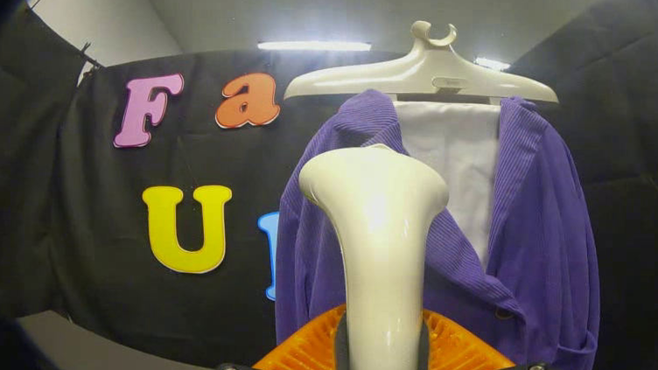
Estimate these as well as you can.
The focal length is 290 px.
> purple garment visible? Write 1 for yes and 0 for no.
1
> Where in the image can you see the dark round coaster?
Not in frame.
